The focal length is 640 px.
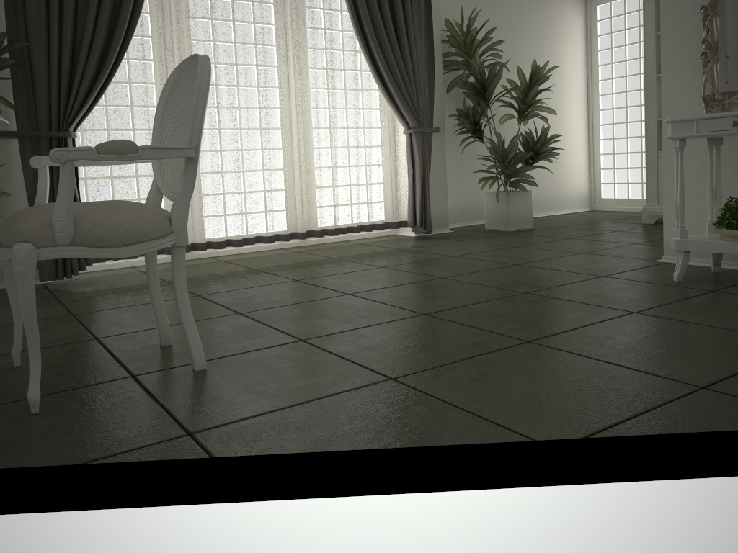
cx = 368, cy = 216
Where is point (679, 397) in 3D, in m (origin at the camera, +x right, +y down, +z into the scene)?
(0.80, 0.47, 1.65)

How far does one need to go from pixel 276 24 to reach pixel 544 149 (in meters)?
2.62

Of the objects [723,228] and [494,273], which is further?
[494,273]

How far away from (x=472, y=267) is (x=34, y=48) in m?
2.94

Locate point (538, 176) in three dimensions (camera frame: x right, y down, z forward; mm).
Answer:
(1871, -447, 7043)

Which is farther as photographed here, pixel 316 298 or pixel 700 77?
pixel 700 77

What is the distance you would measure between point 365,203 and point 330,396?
3.64 metres

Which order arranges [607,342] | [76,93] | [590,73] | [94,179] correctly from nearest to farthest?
[607,342] → [76,93] → [94,179] → [590,73]

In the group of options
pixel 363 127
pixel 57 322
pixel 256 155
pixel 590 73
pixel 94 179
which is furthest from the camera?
pixel 590 73

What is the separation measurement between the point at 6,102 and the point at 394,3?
9.79 feet

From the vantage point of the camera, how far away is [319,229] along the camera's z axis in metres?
5.10

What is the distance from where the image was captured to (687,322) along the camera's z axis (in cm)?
237

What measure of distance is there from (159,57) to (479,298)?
9.23 feet

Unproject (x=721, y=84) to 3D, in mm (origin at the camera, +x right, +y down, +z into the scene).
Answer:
(1838, -689, 3322)

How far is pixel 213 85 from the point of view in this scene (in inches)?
181

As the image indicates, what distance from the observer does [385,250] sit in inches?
190

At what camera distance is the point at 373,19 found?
16.9 ft

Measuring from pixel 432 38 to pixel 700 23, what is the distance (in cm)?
245

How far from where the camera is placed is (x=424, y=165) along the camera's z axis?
17.5ft

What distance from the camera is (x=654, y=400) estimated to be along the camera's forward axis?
1636 mm

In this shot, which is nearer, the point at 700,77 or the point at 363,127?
the point at 700,77

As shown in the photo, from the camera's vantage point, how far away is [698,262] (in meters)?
3.57

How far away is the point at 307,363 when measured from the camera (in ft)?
6.90
